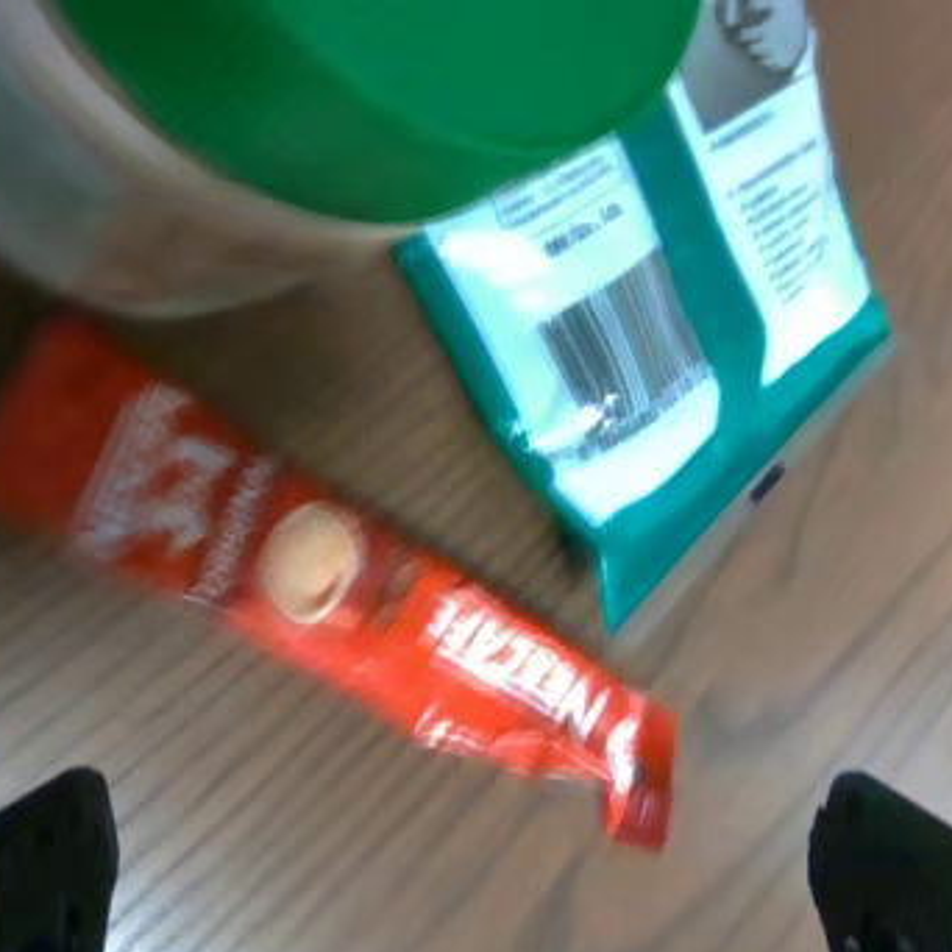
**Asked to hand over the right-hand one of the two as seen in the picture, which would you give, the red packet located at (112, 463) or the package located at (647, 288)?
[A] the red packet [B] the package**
B

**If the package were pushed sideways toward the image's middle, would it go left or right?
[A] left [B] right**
A

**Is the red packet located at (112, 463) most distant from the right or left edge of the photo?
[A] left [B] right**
B

